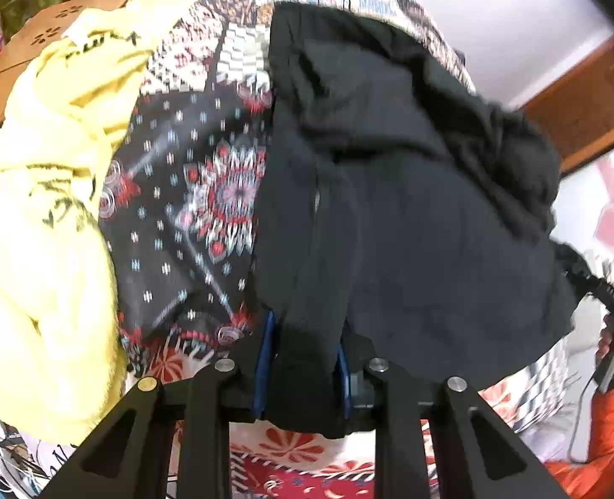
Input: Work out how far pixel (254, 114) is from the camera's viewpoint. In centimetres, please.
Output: The camera is 21.8cm from pixel (254, 114).
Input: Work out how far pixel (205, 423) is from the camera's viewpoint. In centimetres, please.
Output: The camera is 5.0cm from pixel (205, 423).
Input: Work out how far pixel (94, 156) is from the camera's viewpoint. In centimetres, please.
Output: The camera is 16.4cm from pixel (94, 156).
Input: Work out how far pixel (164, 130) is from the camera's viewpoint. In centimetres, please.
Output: The camera is 17.2cm from pixel (164, 130).
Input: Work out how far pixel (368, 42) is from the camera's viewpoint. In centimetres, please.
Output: The camera is 23.7cm from pixel (368, 42).
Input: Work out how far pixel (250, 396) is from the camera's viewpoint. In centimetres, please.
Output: The camera is 6.6cm from pixel (250, 396).
